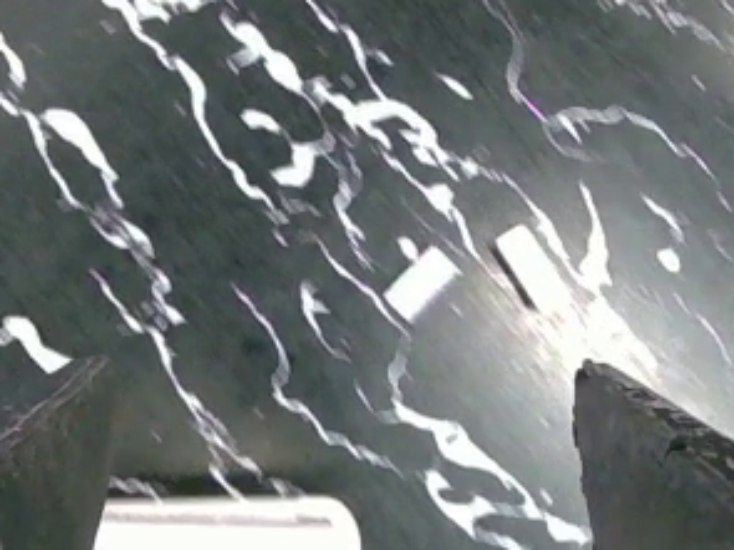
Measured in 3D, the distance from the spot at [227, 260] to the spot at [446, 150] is nine centimetres.
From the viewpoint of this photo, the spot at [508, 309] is thirty-four centimetres away.
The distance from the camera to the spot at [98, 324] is thirty-three centimetres.
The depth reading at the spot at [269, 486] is thirty-three centimetres.
